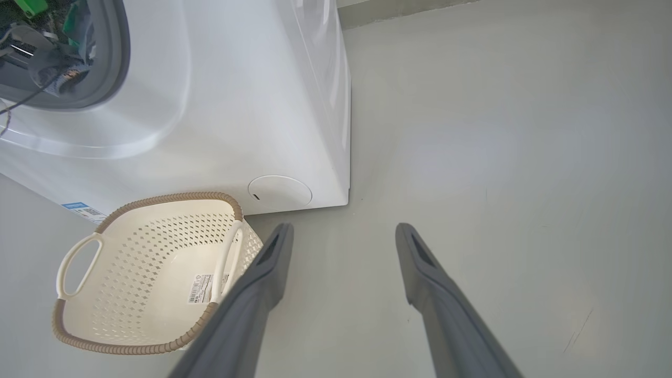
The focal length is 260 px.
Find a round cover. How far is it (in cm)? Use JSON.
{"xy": [280, 190], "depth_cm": 44.4}
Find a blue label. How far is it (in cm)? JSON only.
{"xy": [78, 206], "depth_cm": 50.6}
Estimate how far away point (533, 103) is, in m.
0.52
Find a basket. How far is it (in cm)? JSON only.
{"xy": [158, 199], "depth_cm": 43.4}
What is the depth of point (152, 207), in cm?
44.0
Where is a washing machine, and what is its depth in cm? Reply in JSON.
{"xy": [237, 105], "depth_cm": 29.6}
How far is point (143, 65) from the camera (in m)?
0.28
